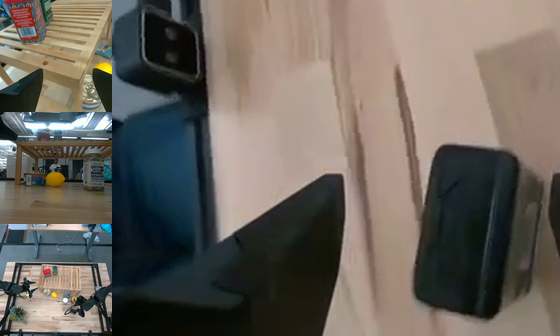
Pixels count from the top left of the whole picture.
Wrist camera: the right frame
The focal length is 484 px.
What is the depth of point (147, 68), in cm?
29.3
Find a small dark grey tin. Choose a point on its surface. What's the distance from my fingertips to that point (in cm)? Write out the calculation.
Where the fingertips would meet: pixel (455, 197), depth ≈ 10.9 cm
Small dark grey tin: pixel (472, 230), depth ≈ 16.6 cm
Forward = object depth − fingertip depth = 16.6 − 10.9 = 5.7 cm
Right of the fingertips ≈ 1.2 cm
Down from the fingertips ≈ 2.1 cm
Straight-line distance = √(forward² + right² + down²) = √(5.7² + 1.2² + 2.1²) = 6.2 cm
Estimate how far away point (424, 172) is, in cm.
26.4
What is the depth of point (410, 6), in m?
0.289
